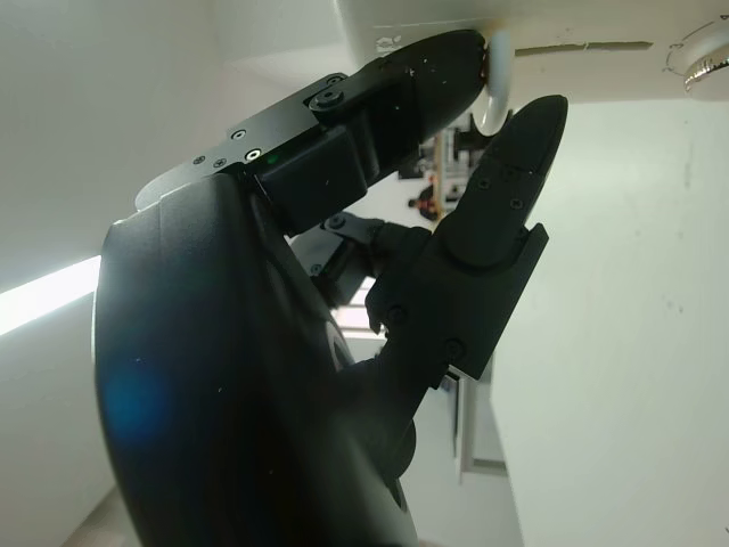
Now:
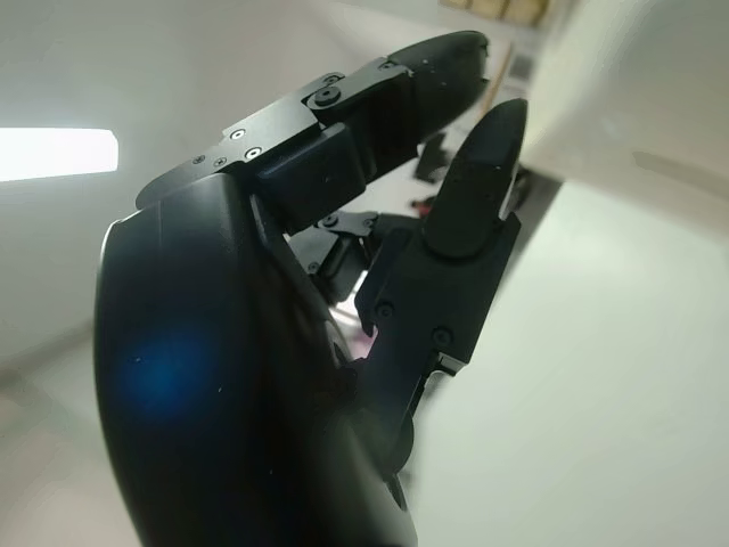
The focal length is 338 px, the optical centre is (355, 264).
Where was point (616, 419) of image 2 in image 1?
[633, 327]
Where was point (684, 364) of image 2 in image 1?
[665, 242]
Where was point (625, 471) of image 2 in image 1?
[659, 377]
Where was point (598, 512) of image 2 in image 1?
[651, 431]
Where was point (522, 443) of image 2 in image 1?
[569, 390]
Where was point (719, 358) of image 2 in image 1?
[692, 220]
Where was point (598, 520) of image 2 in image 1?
[654, 440]
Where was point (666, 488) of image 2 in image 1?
[699, 379]
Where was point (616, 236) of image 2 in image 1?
[569, 148]
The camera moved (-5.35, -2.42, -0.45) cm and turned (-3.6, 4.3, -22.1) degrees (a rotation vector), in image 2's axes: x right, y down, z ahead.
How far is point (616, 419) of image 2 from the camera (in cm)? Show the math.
Match in image 1: (633, 327)
Lens distortion: small
Corrected for the turn = (633, 327) rotated by (3.6, -4.3, 22.1) degrees = (553, 391)
Parallax in x = 553 − 616 = -63 px
Pixels from centre = 553 − 355 = 198 px
Depth = (focal length × move right − pixels from centre × move ahead) / parallax = (338 × (-5.35) − 198 × (-0.45)) / (-63) = (-1808.3 − (-89.1)) / (-63) = -1719.2 / (-63) = 27.3 cm
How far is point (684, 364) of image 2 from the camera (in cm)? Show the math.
Match in image 1: (665, 242)
Lens distortion: small
Corrected for the turn = (665, 242) rotated by (3.6, -4.3, 22.1) degrees = (611, 329)
Parallax in x = 611 − 684 = -73 px
Pixels from centre = 611 − 355 = 256 px
Depth = (focal length × move right − pixels from centre × move ahead) / parallax = (338 × (-5.35) − 256 × (-0.45)) / (-73) = (-1808.3 − (-115.2)) / (-73) = -1693.1 / (-73) = 23.2 cm
